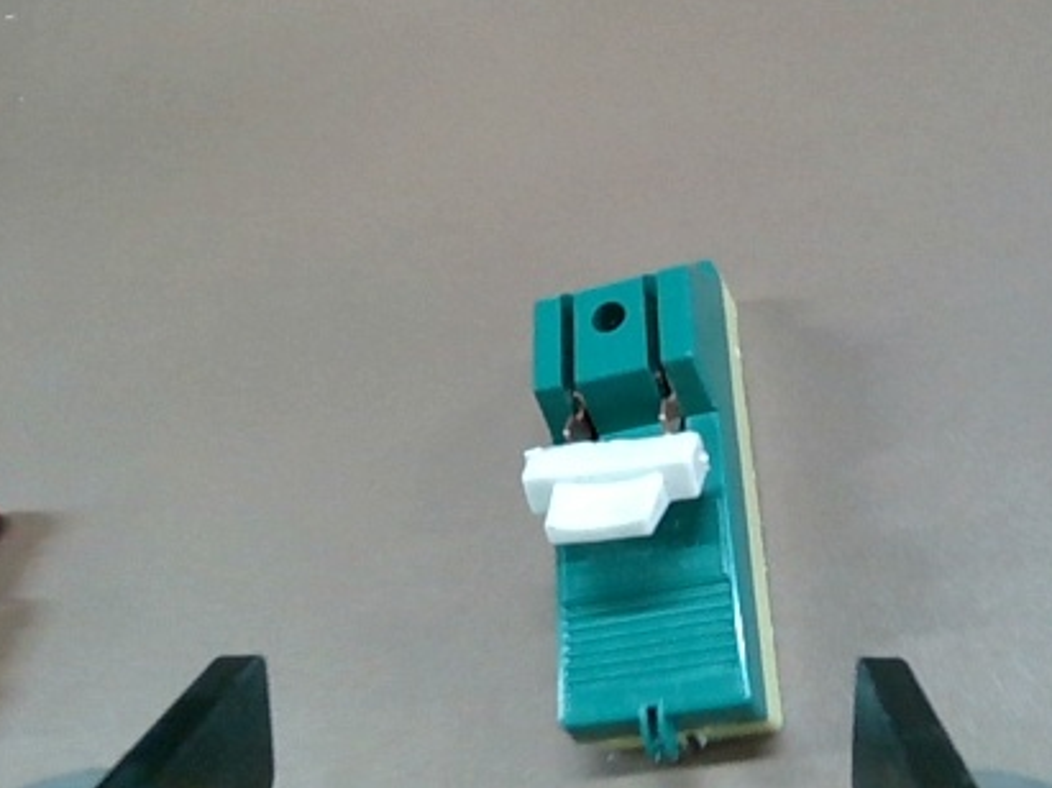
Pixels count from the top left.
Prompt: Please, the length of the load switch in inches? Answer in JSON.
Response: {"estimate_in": 4.3}

